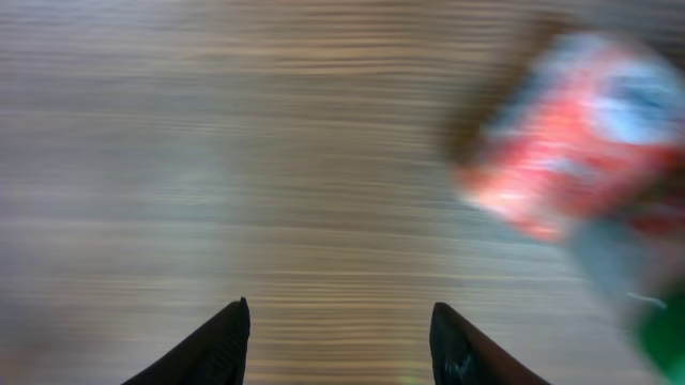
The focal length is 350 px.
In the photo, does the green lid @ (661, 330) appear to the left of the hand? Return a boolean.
false
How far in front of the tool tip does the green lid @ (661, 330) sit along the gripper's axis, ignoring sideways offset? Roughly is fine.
About 2 centimeters.
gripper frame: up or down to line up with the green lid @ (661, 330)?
Down.
